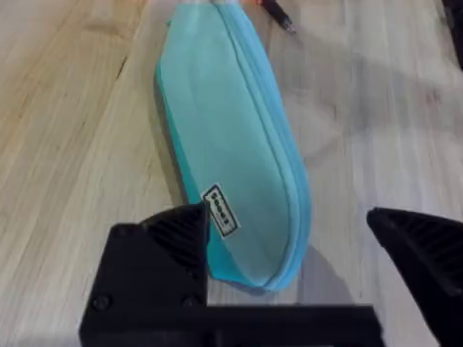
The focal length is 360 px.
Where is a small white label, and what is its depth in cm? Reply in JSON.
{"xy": [223, 216], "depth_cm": 23.4}
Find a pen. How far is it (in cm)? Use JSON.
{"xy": [278, 14], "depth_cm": 39.9}
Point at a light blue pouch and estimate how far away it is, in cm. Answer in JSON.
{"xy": [238, 157], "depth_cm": 21.4}
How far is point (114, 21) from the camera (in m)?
0.347
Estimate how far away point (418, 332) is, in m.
0.274
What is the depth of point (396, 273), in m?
0.292
